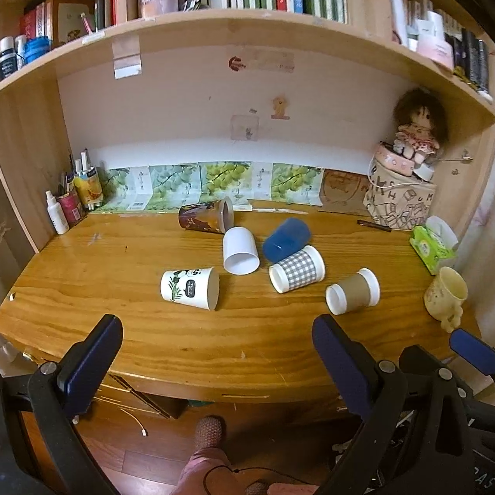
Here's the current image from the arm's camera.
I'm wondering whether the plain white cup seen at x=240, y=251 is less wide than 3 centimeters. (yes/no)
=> No.
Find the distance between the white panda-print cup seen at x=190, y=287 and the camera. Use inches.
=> About 14.4 inches.
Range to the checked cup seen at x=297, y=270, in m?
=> About 0.388 meters.
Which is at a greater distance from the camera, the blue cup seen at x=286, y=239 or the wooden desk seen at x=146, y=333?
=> The blue cup.
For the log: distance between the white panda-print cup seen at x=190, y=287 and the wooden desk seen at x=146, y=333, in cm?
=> About 10.8 centimeters.
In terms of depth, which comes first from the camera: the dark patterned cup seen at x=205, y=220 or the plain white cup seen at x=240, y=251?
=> The plain white cup.
